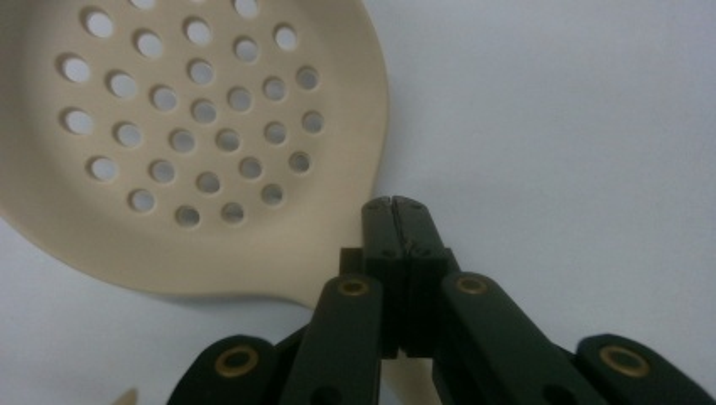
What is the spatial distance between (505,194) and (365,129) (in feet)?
0.172

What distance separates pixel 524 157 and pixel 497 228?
26 mm

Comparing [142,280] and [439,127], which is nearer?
[142,280]

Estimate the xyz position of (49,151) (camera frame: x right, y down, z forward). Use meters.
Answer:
(-0.079, -0.013, 0.094)

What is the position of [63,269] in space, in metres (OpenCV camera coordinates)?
(-0.103, 0.023, 0.128)

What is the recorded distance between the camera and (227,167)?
0.363 feet

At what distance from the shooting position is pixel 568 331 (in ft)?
0.381

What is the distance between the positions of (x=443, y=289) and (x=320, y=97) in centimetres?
7.0

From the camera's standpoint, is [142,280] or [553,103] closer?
[142,280]

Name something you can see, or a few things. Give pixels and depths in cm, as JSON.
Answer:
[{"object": "skimmer", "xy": [178, 135], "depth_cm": 10.7}]

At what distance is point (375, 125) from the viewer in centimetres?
11.2

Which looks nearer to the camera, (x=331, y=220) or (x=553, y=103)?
(x=331, y=220)

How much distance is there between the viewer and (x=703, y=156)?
4.79 inches

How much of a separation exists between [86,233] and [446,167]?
4.29 inches

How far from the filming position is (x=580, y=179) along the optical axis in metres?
0.123

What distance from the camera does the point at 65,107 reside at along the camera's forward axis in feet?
0.307

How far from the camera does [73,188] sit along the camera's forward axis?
9.7cm

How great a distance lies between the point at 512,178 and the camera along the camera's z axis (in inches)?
4.89
